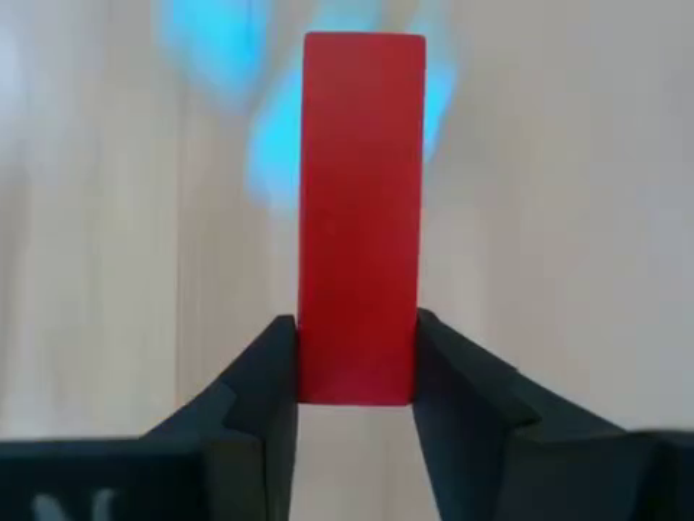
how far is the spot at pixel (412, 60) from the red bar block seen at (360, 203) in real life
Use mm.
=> Around 30 millimetres
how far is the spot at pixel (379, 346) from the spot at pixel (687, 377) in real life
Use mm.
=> Around 161 millimetres
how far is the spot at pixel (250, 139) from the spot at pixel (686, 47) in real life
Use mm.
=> Around 221 millimetres
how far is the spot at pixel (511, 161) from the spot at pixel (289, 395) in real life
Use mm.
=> Around 189 millimetres
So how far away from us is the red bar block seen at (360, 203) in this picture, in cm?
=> Around 9.6 centimetres
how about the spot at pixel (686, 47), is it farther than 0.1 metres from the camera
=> Yes
